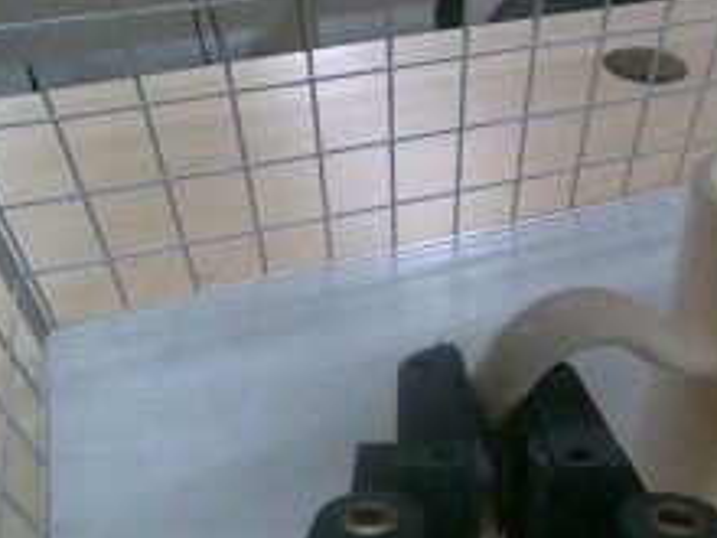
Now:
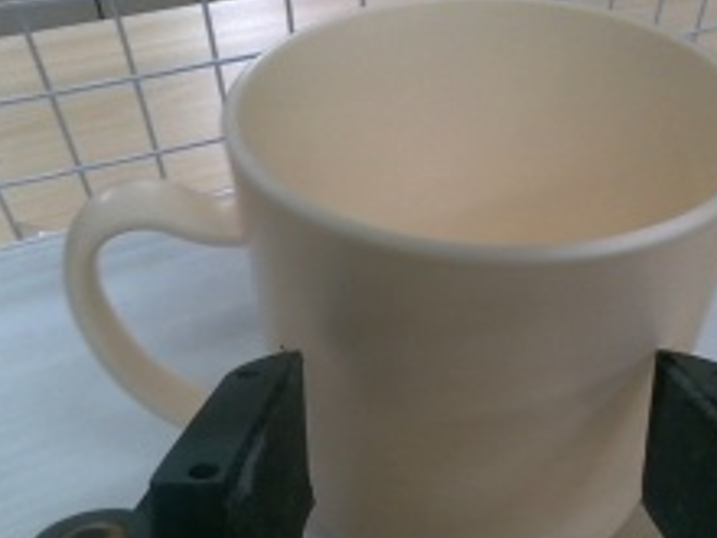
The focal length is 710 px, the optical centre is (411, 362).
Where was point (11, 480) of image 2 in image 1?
[217, 527]
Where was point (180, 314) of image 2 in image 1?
[351, 376]
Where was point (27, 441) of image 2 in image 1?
[227, 491]
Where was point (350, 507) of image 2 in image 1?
out of view
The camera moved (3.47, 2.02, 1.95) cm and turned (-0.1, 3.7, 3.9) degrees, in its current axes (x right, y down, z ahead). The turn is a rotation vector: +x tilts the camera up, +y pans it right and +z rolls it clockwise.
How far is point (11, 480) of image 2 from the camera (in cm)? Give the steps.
Same point in image 1: (217, 527)
Lens distortion: small
Without the rotation = (217, 527) rotated by (0.1, -3.7, -3.9) degrees = (179, 544)
Shift in x = 179 - 11 = 168 px
Pixels from centre = 179 - 411 = -232 px
Depth = (focal length × move right - pixels from centre × move ahead) / shift = (710 × 3.47 - (-232) × 1.95) / 168 = (2463.7 - (-452.4)) / 168 = 2916.1 / 168 = 17.4 cm
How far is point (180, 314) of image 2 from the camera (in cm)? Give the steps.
Same point in image 1: (351, 376)
Lens distortion: small
Without the rotation = (351, 376) rotated by (0.1, -3.7, -3.9) degrees = (306, 381)
Shift in x = 306 - 180 = 126 px
Pixels from centre = 306 - 411 = -105 px
Depth = (focal length × move right - pixels from centre × move ahead) / shift = (710 × 3.47 - (-105) × 1.95) / 126 = (2463.7 - (-204.75)) / 126 = 2668.45 / 126 = 21.2 cm
